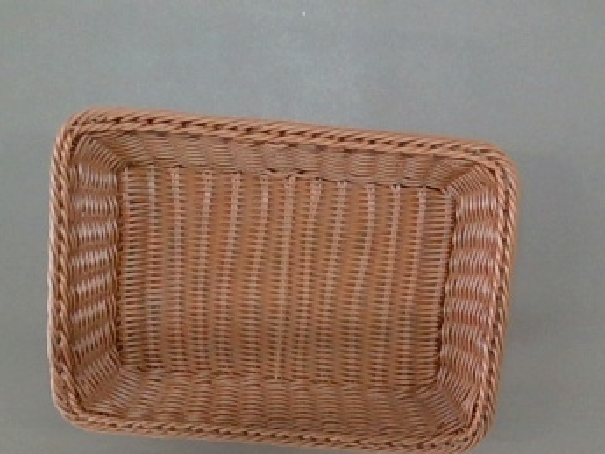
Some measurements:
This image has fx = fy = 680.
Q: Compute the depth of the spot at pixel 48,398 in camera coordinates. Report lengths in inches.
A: 22.6 in
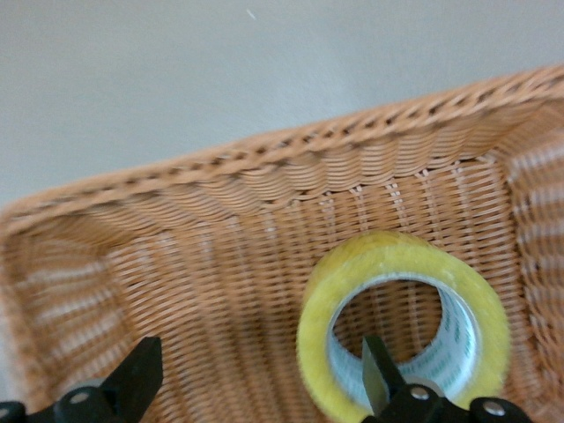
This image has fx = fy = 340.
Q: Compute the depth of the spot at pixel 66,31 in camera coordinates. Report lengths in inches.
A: 9.1 in
